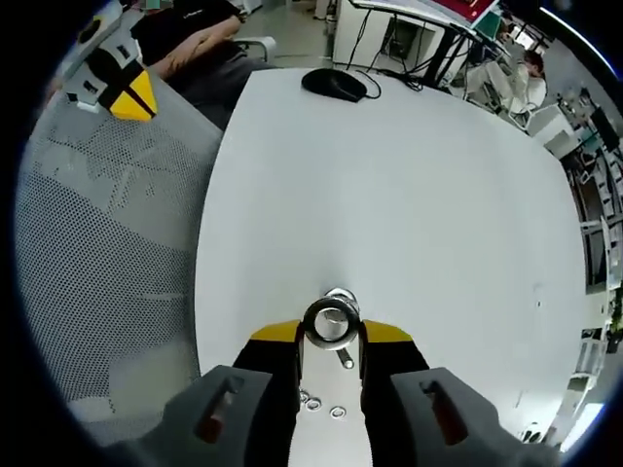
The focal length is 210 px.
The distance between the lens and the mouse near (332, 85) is 27.5 centimeters.
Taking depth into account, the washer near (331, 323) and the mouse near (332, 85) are 34.8 centimeters apart.
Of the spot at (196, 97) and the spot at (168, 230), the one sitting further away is the spot at (196, 97).
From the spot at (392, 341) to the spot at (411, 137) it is 31.0 centimeters.
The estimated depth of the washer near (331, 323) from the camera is 20.6 centimeters.
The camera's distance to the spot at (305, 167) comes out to 25.4 centimeters.
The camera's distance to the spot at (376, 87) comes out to 32.0 centimeters.
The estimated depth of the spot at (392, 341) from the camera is 7.8 centimeters.
